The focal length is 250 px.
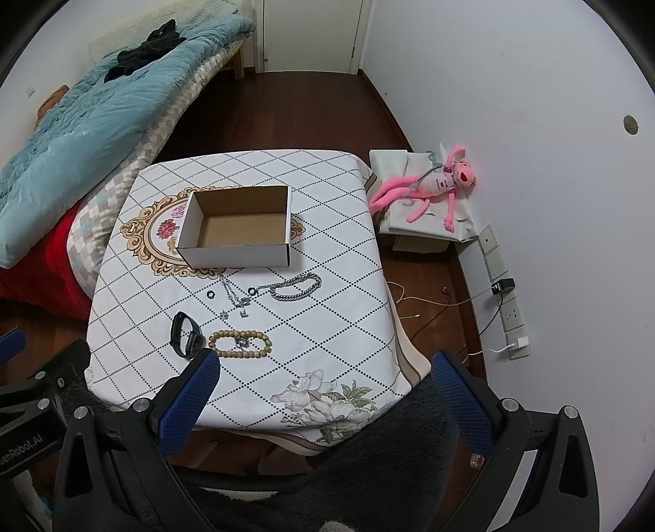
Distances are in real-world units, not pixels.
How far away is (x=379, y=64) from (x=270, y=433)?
2.128 meters

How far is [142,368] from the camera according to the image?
31.2 centimetres

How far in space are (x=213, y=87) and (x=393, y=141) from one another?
1.556 meters

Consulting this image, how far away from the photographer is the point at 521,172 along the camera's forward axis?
0.508 metres

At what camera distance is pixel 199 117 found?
1.284 metres

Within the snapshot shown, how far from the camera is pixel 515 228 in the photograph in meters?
0.579

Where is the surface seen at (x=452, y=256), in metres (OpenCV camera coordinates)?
(0.508, -0.084, 0.922)

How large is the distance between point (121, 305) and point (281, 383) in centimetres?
32.4

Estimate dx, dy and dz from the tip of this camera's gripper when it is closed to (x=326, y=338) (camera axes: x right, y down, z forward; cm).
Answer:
(-0.1, 5.4, 24.2)

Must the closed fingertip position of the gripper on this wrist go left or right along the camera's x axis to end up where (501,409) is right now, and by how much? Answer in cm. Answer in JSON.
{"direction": "right", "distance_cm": 5.7}

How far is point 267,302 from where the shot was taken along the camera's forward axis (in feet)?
1.266

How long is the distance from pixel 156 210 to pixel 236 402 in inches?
16.45

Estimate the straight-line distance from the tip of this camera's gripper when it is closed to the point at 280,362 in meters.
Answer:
0.246

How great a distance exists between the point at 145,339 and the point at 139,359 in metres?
0.038

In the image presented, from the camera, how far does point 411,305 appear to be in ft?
2.873

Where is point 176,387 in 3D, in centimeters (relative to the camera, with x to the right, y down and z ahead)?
(-5.4, 3.9, 7.3)

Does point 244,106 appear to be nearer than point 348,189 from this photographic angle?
No

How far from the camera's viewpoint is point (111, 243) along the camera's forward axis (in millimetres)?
393

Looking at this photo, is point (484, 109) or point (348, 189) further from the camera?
point (484, 109)

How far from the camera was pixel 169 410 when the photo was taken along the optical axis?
62mm

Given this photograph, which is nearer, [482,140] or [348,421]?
[348,421]

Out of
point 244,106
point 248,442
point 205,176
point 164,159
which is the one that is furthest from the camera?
point 244,106

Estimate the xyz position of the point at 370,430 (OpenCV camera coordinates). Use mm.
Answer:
(65, 224, 318)

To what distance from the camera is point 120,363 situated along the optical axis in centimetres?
30.7

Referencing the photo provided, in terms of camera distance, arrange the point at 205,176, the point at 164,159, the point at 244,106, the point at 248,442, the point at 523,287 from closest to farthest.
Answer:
the point at 205,176 → the point at 523,287 → the point at 248,442 → the point at 164,159 → the point at 244,106

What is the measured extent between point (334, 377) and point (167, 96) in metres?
0.938

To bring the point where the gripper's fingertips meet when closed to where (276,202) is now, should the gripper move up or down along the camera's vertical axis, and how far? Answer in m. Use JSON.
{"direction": "up", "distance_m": 0.171}
